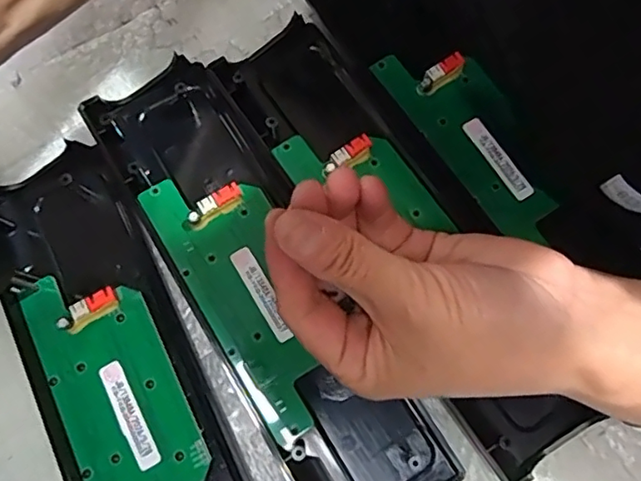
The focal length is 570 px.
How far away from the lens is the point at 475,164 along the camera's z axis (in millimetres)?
293

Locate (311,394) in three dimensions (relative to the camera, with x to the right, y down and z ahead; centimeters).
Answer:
(-0.4, 7.2, 26.5)

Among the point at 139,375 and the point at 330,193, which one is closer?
the point at 330,193

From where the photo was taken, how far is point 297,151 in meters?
0.291

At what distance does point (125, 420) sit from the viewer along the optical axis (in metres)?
0.251

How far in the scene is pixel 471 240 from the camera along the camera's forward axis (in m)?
0.224

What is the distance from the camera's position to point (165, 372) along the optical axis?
0.843ft

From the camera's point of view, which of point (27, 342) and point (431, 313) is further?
point (27, 342)

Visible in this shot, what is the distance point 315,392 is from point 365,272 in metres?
0.104

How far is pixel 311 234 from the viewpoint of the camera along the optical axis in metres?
0.178

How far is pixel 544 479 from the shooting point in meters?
0.260

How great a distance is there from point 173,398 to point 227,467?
0.040 m

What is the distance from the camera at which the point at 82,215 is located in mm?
288

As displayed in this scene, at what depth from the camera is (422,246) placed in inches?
8.94

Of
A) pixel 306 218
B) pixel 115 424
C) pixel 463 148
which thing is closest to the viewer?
pixel 306 218

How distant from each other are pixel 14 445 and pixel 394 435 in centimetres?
17.4

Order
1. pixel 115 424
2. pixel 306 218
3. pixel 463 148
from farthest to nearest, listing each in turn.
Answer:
pixel 463 148 → pixel 115 424 → pixel 306 218

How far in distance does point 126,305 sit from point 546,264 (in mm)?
184

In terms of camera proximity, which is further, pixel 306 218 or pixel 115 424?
pixel 115 424

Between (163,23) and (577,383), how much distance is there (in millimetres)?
277

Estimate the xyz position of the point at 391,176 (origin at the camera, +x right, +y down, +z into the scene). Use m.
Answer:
(0.037, -0.033, 0.291)

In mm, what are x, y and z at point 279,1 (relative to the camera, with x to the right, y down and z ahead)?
(-24, -139, 328)
